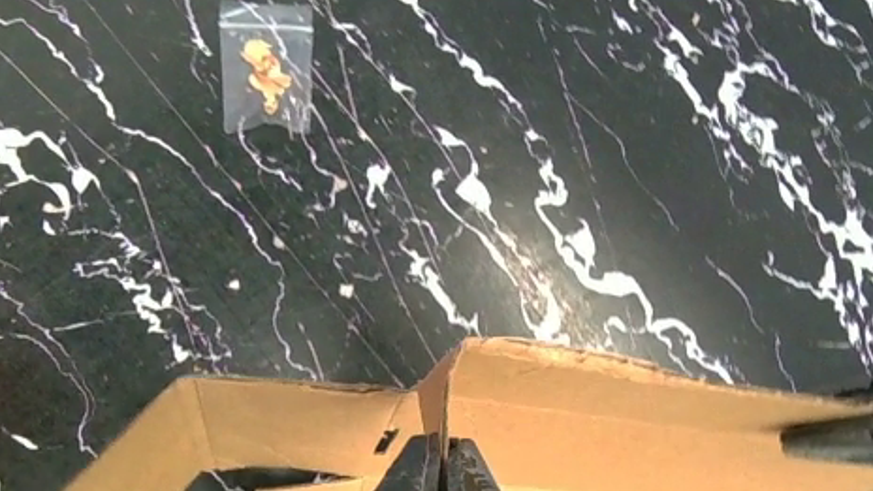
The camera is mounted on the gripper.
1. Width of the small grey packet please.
~3.9 cm
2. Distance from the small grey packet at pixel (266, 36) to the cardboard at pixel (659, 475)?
~25.5 cm
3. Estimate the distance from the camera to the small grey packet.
~32.9 cm
